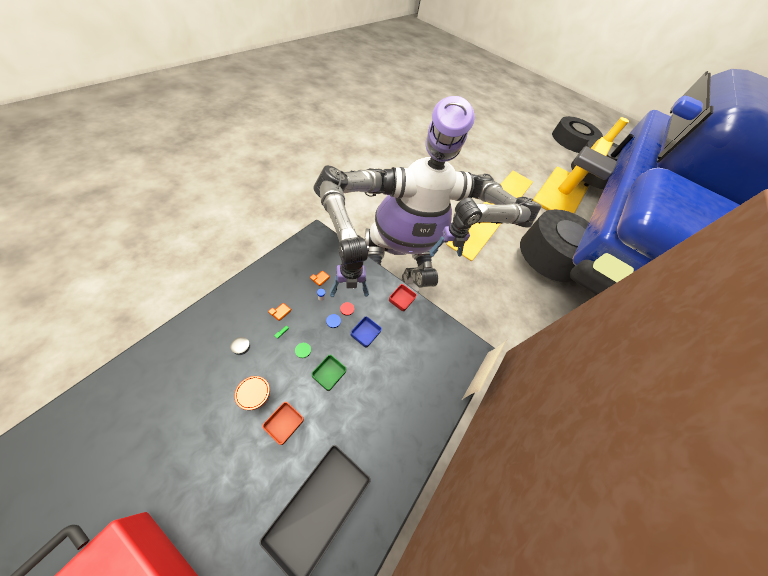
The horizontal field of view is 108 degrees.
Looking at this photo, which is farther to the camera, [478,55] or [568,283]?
[478,55]

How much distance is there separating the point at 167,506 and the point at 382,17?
735.6 centimetres

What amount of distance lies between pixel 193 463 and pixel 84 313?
1634 mm

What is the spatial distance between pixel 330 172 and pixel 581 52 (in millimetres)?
6264

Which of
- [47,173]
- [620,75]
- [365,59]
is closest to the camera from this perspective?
[47,173]

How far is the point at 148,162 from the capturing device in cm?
241.5

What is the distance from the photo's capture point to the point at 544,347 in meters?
0.764

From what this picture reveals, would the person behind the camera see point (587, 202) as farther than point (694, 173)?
Yes

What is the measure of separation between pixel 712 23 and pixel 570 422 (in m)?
6.535

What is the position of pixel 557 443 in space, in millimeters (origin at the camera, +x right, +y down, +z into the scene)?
(287, 258, 461)

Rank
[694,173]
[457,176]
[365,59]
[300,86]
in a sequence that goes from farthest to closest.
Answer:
[365,59], [300,86], [694,173], [457,176]

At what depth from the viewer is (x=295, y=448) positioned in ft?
2.616

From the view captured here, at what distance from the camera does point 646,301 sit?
1.642 feet

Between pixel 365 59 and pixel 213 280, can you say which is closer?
pixel 213 280

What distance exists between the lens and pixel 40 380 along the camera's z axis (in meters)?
1.470

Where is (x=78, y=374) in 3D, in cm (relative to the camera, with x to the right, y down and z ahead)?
(-165.9, 47.0, 151.1)

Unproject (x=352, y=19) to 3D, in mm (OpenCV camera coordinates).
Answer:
(-545, -4648, 4817)

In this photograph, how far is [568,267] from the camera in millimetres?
2110

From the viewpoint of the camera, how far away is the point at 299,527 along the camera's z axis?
708 mm

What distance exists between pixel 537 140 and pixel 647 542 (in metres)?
4.584

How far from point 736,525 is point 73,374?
7.748 feet

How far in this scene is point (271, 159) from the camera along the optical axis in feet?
8.855

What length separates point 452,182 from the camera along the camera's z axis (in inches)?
48.21
